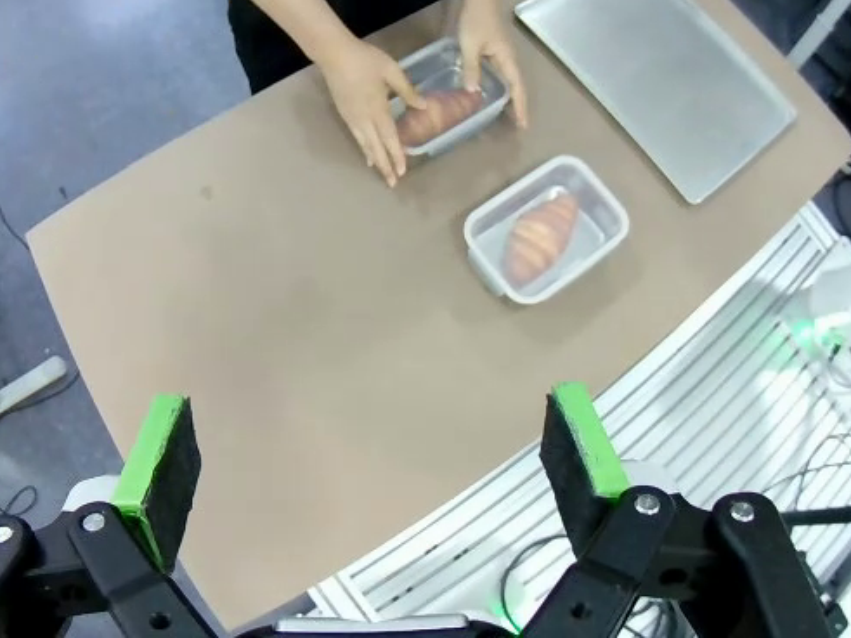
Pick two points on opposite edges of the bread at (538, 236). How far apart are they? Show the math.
True span ~ 6.9 cm
Endpoints: (520, 218), (559, 257)
Span in pixels = sqrt((559 - 520)**2 + (257 - 218)**2) = 55 px
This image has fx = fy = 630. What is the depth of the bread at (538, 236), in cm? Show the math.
Distance from the camera = focal length * true span / span in pixels = 630 * 6.9 / 55 = 79.0 cm
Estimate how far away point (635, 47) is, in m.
0.911
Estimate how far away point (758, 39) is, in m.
0.927
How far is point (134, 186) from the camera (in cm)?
82.9
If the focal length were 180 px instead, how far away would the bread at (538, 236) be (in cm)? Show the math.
Distance from the camera = focal length * true span / span in pixels = 180 * 6.9 / 55 = 22.6 cm
